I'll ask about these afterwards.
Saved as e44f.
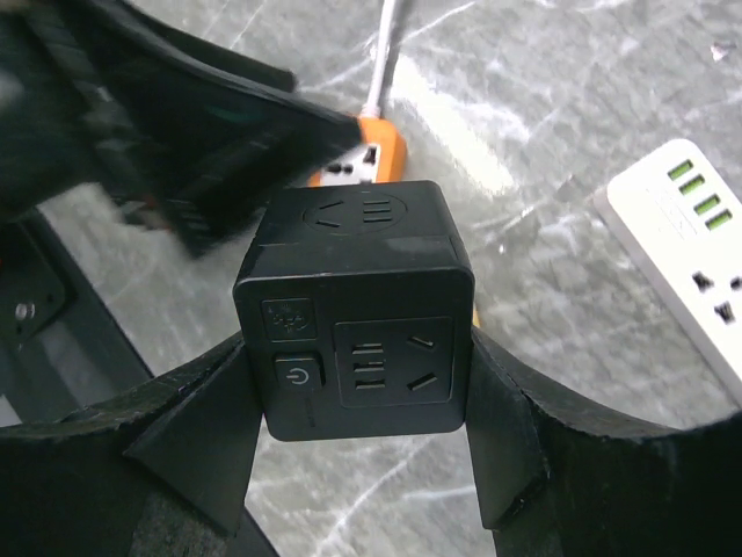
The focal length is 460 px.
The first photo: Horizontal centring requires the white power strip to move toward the left.
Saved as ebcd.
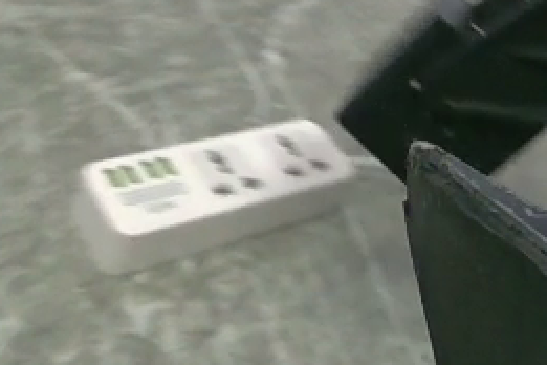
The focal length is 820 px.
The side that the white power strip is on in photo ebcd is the left.
